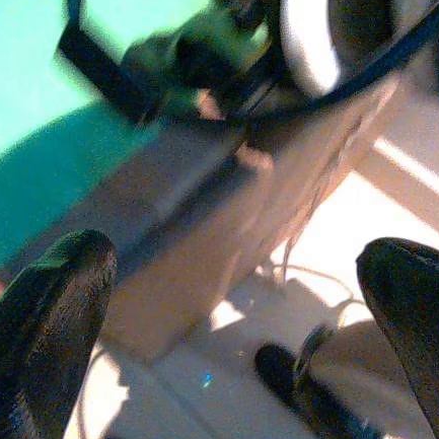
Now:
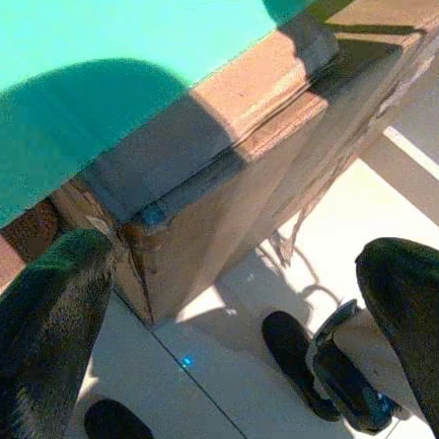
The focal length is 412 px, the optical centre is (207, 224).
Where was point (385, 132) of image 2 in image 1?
[375, 144]
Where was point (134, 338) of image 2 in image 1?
[132, 375]
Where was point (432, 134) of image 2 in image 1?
[421, 143]
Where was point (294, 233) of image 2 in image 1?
[288, 255]
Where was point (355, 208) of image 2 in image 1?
[350, 223]
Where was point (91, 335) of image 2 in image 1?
on the gripper
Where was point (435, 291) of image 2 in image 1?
on the gripper
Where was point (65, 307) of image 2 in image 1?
on the gripper
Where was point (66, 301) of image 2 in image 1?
on the gripper
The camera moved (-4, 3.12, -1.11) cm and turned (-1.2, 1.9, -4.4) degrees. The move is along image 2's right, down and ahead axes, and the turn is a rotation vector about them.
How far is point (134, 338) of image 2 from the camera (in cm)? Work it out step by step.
Match in image 1: (132, 375)
Lens distortion: small
Corrected for the turn = (132, 375) rotated by (1.2, -1.9, 4.4) degrees = (107, 360)
Parallax in x = 107 - 134 = -27 px
Pixels from centre = 107 - 207 = -100 px
Depth = (focal length * move right - pixels from centre * move ahead) / parallax = (412 * (-4) - (-100) * (-1.11)) / (-27) = (-1648 - 111) / (-27) = -1759 / (-27) = 65.1 cm
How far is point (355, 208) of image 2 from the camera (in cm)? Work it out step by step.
Match in image 1: (350, 223)
Lens distortion: small
Corrected for the turn = (350, 223) rotated by (1.2, -1.9, 4.4) degrees = (335, 225)
Parallax in x = 335 - 355 = -20 px
Pixels from centre = 335 - 207 = 128 px
Depth = (focal length * move right - pixels from centre * move ahead) / parallax = (412 * (-4) - 128 * (-1.11)) / (-20) = (-1648 - (-142.08)) / (-20) = -1505.92 / (-20) = 75.3 cm
